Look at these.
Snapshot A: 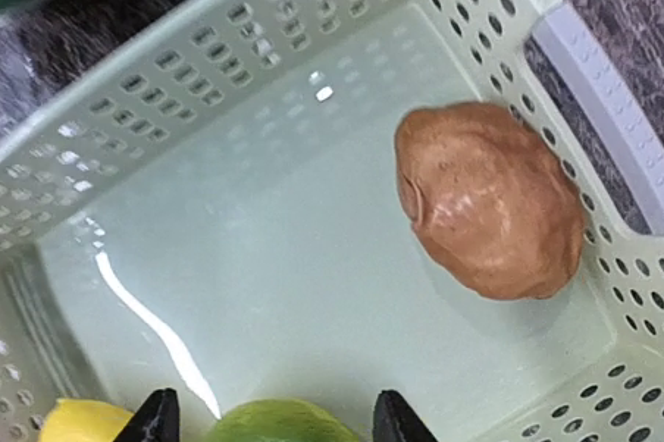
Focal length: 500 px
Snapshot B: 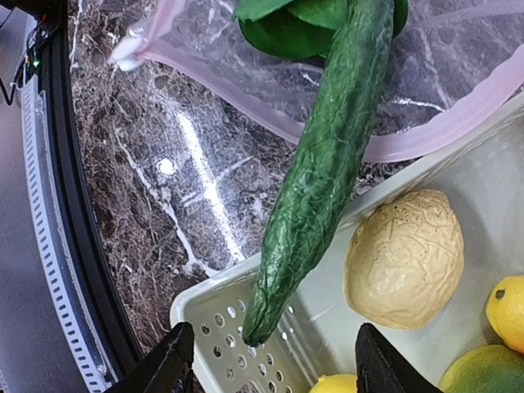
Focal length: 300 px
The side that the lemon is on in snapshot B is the right.
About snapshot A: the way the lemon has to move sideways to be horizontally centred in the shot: right.
